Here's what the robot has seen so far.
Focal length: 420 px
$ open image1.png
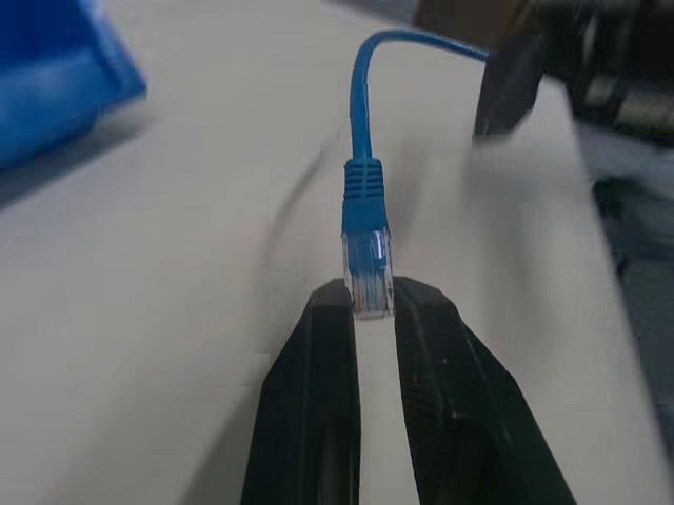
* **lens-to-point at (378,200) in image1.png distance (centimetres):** 10
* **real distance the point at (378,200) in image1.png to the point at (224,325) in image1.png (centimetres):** 8
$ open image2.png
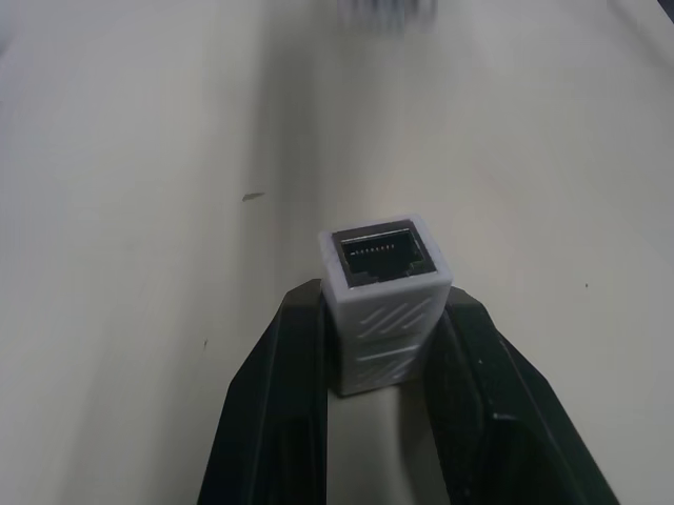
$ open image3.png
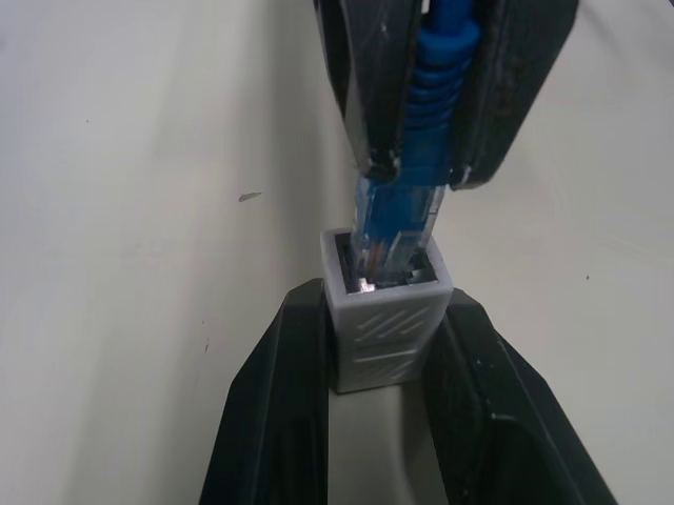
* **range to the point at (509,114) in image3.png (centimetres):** 5
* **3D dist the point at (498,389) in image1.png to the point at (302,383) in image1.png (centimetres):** 3
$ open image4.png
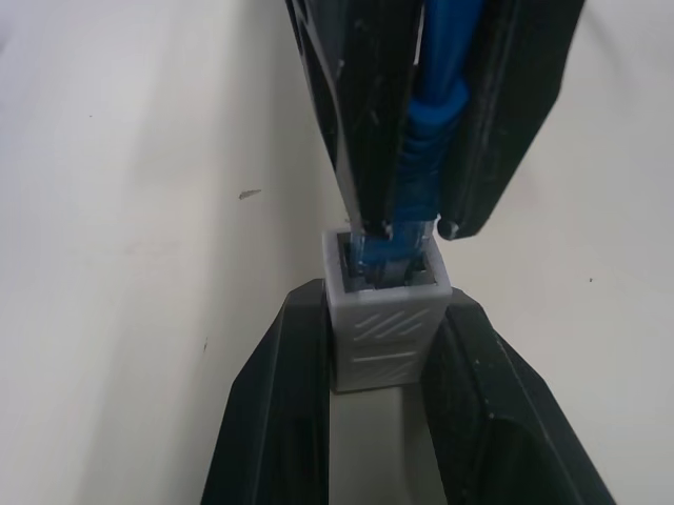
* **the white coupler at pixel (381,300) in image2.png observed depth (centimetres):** 7
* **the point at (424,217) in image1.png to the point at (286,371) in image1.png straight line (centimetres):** 18
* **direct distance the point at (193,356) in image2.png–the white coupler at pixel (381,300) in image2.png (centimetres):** 5
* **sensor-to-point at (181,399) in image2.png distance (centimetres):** 9
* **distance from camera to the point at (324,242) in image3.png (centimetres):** 8
